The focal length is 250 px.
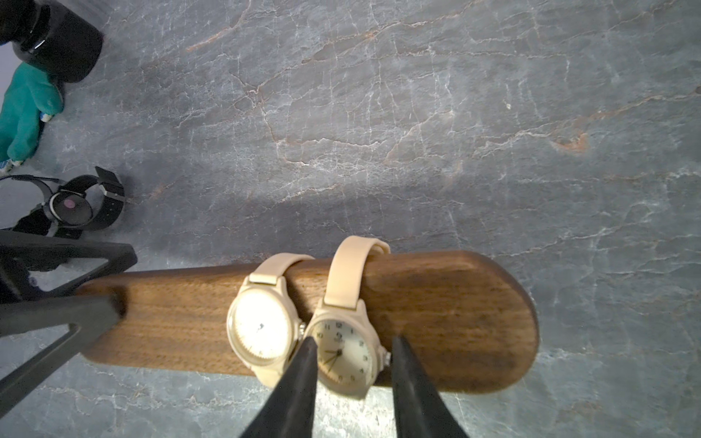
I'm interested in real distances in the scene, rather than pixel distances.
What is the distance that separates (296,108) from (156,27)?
10.64 inches

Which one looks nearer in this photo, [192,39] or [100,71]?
[192,39]

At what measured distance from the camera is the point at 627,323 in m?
0.137

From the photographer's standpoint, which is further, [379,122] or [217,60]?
[217,60]

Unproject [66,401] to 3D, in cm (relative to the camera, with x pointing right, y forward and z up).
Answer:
(-29.6, 25.5, -18.3)

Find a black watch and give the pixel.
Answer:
[72,206]

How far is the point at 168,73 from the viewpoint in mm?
303

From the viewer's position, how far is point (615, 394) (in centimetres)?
13.3

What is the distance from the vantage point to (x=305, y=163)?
8.60 inches

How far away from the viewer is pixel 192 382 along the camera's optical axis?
21.5 centimetres

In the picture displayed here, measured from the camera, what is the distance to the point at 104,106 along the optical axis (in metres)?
0.333

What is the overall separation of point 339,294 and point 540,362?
0.138 meters

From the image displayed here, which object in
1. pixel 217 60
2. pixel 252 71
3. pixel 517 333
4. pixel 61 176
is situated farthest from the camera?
pixel 61 176

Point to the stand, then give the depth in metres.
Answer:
(455, 303), 0.087 metres

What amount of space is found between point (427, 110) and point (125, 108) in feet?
1.236

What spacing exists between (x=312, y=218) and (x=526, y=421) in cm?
18.4

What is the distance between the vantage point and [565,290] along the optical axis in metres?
0.147

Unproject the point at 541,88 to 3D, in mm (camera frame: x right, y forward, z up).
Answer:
(132, 171, 80)

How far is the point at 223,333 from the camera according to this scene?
11.8 cm
